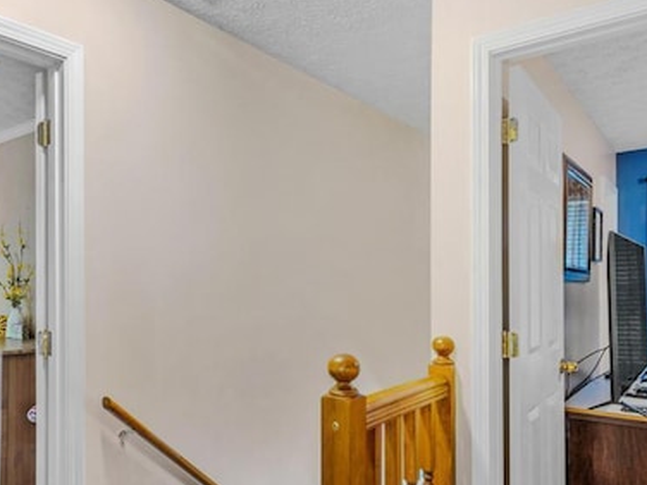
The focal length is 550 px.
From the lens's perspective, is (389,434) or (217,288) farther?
(217,288)

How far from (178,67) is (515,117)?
1375 millimetres

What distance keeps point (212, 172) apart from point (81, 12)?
846mm

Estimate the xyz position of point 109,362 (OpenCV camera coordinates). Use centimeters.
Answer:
(-81, 45, 197)

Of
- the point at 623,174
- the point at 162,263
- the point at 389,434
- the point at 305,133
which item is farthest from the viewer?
the point at 623,174

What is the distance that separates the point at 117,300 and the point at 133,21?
1096 millimetres

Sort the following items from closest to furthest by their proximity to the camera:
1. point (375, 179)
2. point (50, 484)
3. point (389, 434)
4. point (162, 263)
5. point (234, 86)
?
1. point (389, 434)
2. point (50, 484)
3. point (162, 263)
4. point (234, 86)
5. point (375, 179)

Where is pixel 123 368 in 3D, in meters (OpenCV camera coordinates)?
(-0.78, 0.49, 2.02)

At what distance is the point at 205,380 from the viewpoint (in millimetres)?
2420

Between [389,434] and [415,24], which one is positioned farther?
[415,24]

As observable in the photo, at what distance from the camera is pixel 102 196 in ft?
6.53

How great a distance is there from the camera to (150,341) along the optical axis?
215cm

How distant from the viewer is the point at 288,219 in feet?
10.0

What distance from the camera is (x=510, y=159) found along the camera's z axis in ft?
6.41

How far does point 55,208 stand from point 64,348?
19.4 inches

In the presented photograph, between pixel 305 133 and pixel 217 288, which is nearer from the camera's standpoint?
pixel 217 288

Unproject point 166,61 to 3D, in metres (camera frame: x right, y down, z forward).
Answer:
(-0.67, -0.76, 2.29)

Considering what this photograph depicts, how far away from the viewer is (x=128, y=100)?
83.2 inches

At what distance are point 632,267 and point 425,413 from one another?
225 centimetres

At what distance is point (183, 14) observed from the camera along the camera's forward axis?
2364 millimetres

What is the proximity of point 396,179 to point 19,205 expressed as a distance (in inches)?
113

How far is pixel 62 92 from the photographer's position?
1.89m

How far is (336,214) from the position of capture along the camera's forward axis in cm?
349
